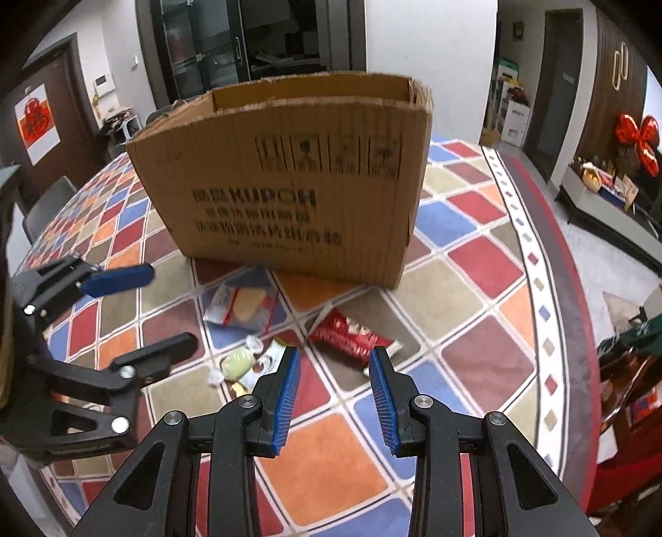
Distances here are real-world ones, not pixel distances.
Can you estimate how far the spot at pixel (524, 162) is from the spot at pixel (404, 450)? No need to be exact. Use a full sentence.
The distance from the spot at pixel (404, 450) to the spot at pixel (524, 162) is 124 inches.
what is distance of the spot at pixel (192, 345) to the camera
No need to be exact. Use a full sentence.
The camera sees the spot at pixel (192, 345) at a depth of 5 inches.
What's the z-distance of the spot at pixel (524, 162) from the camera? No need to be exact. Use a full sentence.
The spot at pixel (524, 162) has a depth from the camera of 79 inches.
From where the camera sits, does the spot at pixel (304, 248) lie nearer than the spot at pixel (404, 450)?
Nope.
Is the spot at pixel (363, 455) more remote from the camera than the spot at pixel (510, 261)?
Nope.
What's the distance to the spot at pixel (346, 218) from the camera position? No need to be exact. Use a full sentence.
The spot at pixel (346, 218) has a depth from the camera of 6 inches.
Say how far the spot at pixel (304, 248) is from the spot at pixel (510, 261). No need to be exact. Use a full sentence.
The distance of the spot at pixel (304, 248) from the spot at pixel (510, 261) is about 8 inches.
